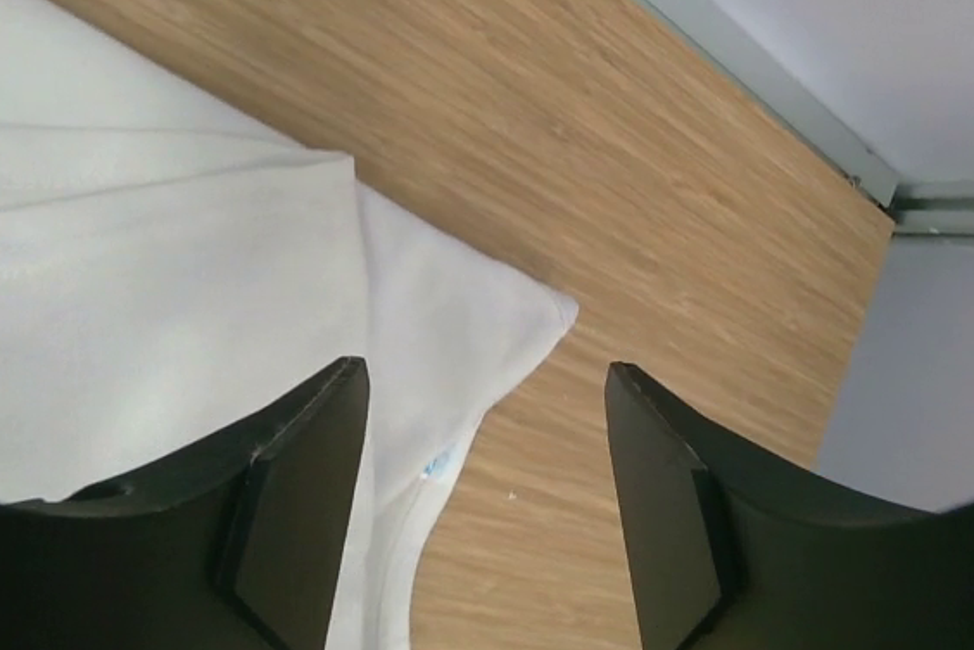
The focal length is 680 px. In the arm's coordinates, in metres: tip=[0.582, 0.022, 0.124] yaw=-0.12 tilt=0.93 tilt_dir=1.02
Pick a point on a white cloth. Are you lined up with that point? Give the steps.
White cloth: at (156, 265)
Where the gripper would land if it went straight down: (343, 331)
Gap right in the image ≈ -0.059 m
Gap up in the image ≈ 0.023 m
Image right, in the arm's axes = (cos(yaw), sin(yaw)) = (cos(-0.12), sin(-0.12)) = (0.993, -0.120)
Image up, in the arm's axes = (-sin(yaw), cos(yaw)) = (0.120, 0.993)
Move = gap right × image right + gap up × image up = -0.059 × (0.993, -0.120) + 0.023 × (0.120, 0.993) = (-0.056, 0.030) m
New position = tip + move = (0.582, 0.022) + (-0.056, 0.030) = (0.526, 0.052) m
Distance to move = √((-0.056)² + 0.030²) = 0.064 m
Lined up (within 0.02 m)? 0.064 ≥ 0.02, so no
